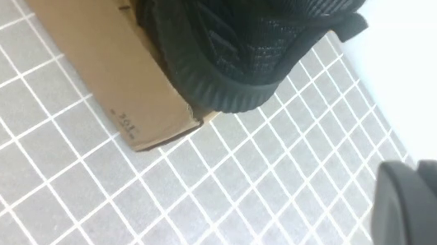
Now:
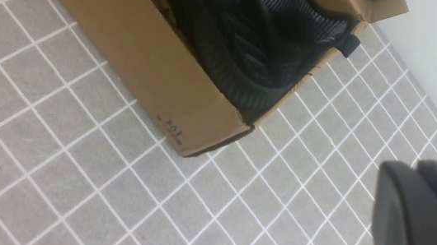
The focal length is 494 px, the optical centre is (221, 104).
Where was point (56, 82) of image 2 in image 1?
[10, 72]
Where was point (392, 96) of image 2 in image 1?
[342, 105]
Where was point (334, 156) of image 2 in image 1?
[285, 159]
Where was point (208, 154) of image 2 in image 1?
[160, 150]
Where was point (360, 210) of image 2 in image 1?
[307, 211]
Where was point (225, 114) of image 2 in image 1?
[177, 110]
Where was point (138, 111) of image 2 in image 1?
[92, 105]
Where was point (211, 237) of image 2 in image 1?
[160, 232]
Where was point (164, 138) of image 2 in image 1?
[118, 133]
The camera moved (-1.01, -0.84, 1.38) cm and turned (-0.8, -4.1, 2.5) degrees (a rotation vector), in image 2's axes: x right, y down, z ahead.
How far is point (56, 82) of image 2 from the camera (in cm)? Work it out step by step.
In image 1: (10, 72)
Lens distortion: small
Without the rotation = (10, 72) rotated by (0.8, 4.1, -2.5) degrees = (49, 74)
Shift in y = 74 − 82 = -8 px, too small to triangulate
Depth ≈ 46.7 cm
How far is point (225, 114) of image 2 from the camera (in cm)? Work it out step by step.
In image 1: (177, 110)
Lens distortion: small
Without the rotation = (177, 110) rotated by (0.8, 4.1, -2.5) degrees = (213, 104)
Shift in x = 213 − 225 = -12 px
Pixels from centre = 213 − 221 = -8 px
Depth = (focal length × move right − pixels from centre × move ahead) ÷ shift = (494 × (-1.01) − (-8) × 1.38) ÷ (-12) = (-498.94 − (-11.04)) ÷ (-12) = -487.9 ÷ (-12) = 40.7 cm
